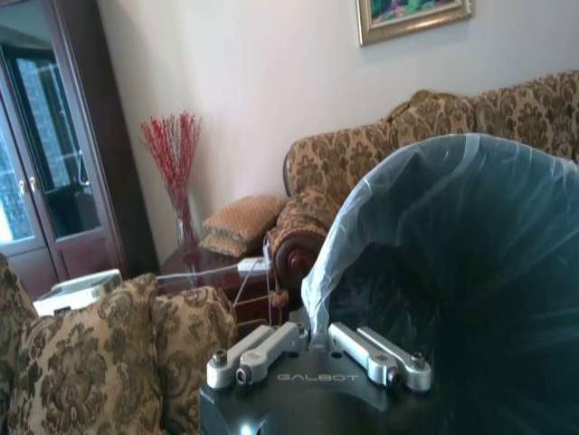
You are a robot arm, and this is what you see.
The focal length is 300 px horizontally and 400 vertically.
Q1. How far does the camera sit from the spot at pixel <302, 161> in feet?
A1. Roughly 6.3 feet.

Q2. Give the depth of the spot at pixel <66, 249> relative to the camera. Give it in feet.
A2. I'd say 6.2 feet.

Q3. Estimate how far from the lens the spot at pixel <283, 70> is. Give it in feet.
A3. It's 6.9 feet away.

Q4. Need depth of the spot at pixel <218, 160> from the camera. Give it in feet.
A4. Somewhere near 7.2 feet.

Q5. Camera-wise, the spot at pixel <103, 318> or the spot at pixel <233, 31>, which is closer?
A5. It's the spot at pixel <103, 318>.

